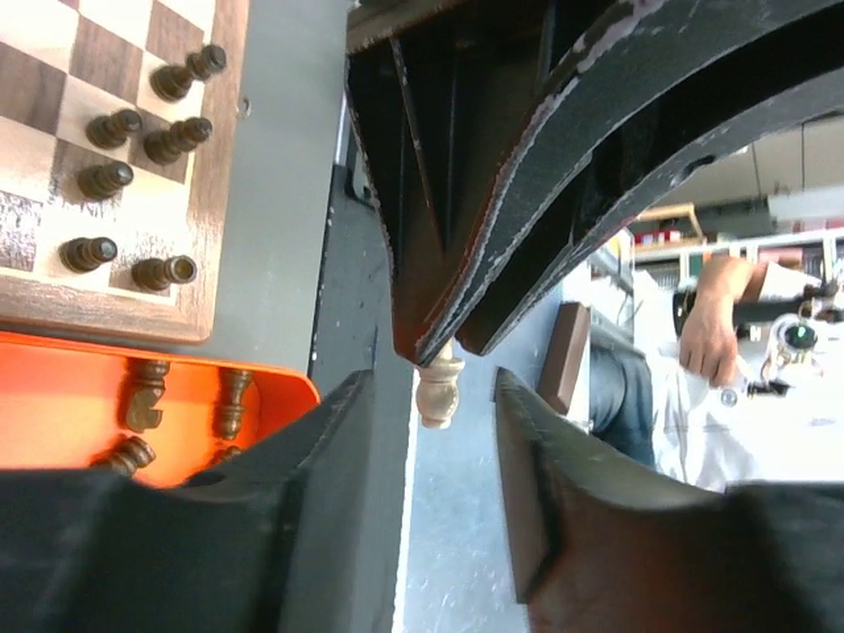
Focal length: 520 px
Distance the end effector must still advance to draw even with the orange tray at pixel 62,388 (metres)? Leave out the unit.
0.046
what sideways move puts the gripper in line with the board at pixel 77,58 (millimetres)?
163 left
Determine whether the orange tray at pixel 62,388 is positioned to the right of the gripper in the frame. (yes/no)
No
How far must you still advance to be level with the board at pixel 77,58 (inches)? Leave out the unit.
6.2
